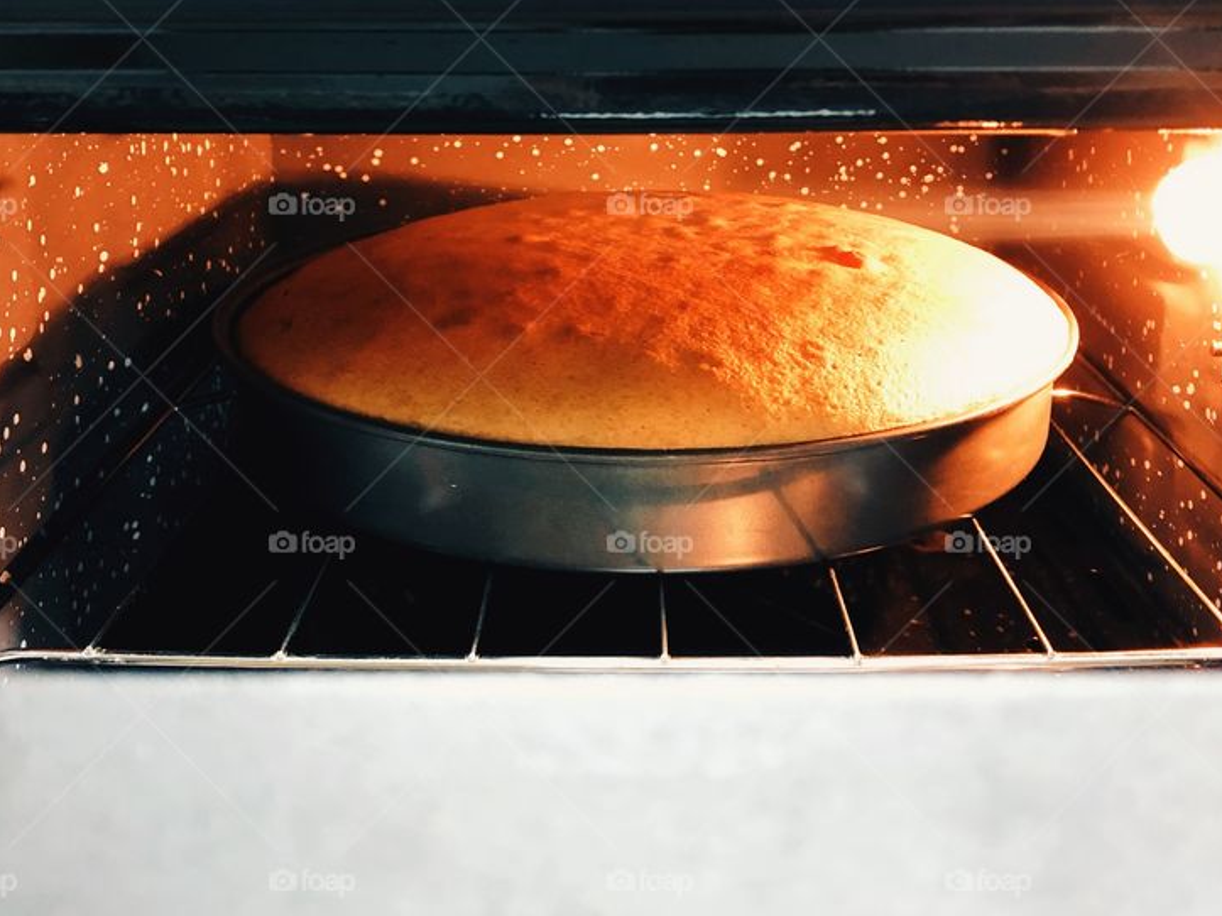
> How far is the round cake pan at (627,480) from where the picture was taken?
0.457 meters
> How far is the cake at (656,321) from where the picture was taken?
0.500 meters
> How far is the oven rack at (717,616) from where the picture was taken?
0.523 meters
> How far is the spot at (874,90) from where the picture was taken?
0.358 meters
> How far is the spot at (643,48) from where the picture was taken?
0.356 meters
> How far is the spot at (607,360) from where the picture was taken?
0.486 meters
